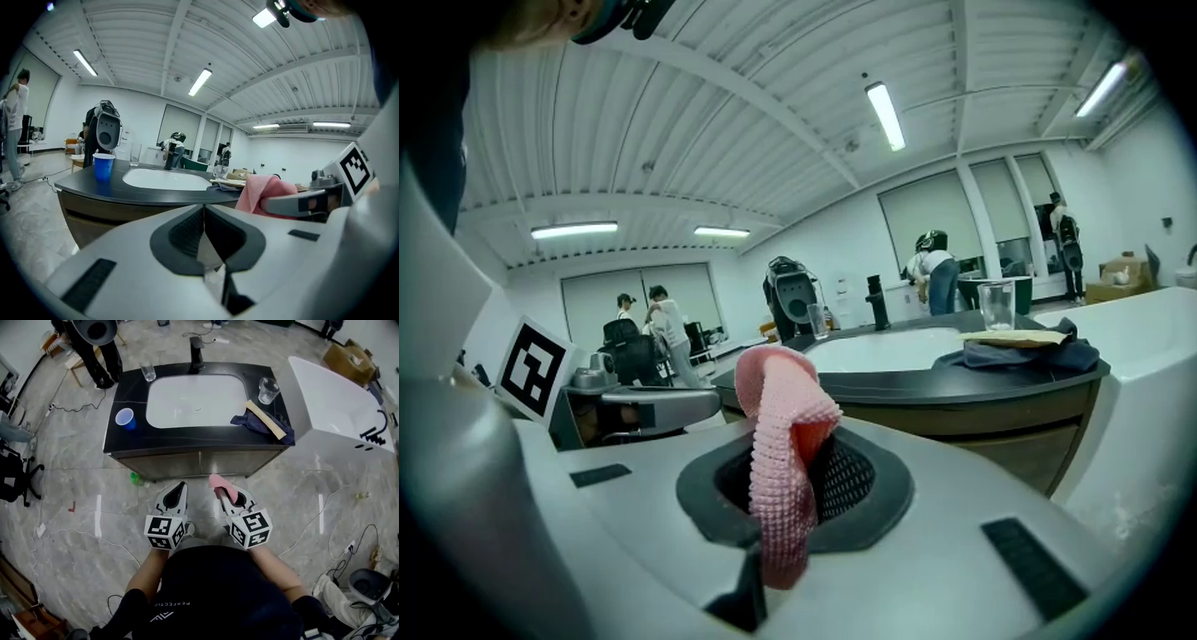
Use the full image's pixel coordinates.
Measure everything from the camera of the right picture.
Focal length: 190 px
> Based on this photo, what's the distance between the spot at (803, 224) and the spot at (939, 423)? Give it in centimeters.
447.3 cm
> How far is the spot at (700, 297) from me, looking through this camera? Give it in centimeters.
450.8 cm
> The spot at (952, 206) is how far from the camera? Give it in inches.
96.1 in
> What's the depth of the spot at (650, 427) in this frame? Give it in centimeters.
11.4 cm
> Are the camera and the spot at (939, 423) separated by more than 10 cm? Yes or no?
yes
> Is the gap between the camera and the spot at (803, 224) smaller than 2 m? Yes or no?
no
